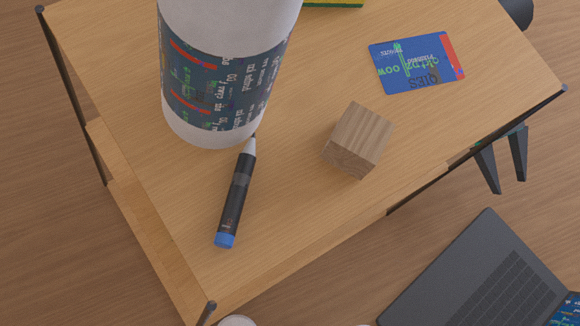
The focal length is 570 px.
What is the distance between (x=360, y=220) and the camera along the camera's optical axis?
2.491 ft

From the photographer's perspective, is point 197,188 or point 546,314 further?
point 546,314

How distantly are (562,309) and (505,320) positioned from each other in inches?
4.22

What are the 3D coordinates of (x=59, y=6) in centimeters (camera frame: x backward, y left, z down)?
(-50.0, 20.0, -13.7)

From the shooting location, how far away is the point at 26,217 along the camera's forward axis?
934mm

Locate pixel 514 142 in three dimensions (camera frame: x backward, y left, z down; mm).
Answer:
(-996, -389, -35)

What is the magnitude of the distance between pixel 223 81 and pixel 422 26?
27.6cm

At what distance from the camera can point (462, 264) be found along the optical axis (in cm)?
103.6

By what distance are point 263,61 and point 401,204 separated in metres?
0.668

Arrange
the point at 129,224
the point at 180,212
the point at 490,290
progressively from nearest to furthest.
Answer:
1. the point at 180,212
2. the point at 129,224
3. the point at 490,290

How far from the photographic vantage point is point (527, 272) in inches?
41.47

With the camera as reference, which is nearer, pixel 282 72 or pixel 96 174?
pixel 282 72

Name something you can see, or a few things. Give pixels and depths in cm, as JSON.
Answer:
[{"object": "cube", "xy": [357, 141], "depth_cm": 46.4}, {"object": "marker", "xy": [236, 196], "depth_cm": 45.7}, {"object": "card", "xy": [415, 62], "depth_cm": 54.9}]

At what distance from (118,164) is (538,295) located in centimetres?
77.7

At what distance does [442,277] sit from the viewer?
1.021 metres

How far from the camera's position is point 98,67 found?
48.8 cm

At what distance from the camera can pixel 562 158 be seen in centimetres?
116.5

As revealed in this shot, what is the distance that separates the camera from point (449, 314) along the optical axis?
1.001 metres
